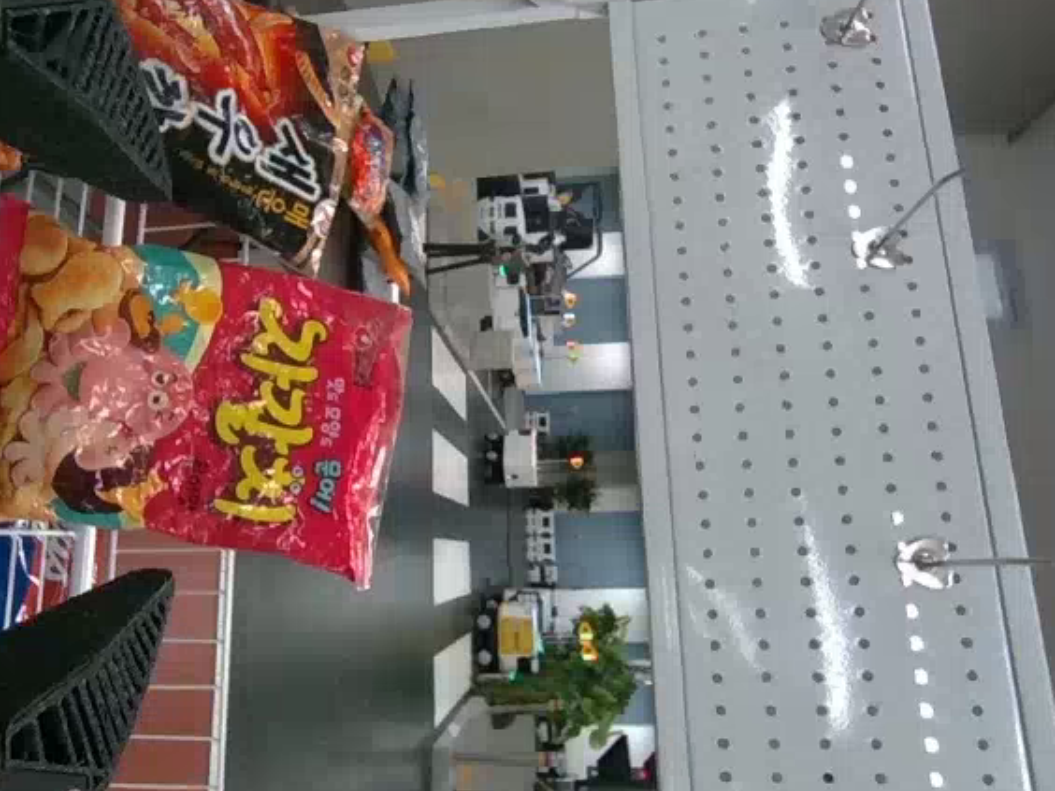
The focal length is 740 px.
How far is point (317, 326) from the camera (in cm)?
44.1
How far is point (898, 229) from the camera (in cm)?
41.4
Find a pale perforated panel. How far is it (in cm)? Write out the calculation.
Location: (814, 406)
Opposite edges: (637, 417), (997, 392)
Size in the image = sqrt((997 - 637)^2 + (417 - 392)^2) = 361 px
True size: about 19.1 cm
Depth = focal length * true size / size in the image = 740 * 19.1 / 361 = 39.2 cm
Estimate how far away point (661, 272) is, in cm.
43.1
